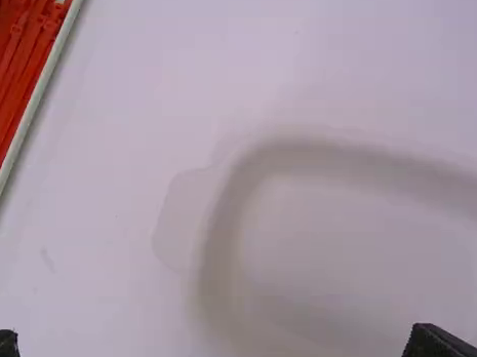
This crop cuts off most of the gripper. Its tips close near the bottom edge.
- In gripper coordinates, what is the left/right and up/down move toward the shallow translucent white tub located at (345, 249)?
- Right 8.2 centimetres / down 6.4 centimetres
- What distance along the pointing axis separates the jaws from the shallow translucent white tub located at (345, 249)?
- 14.4 centimetres
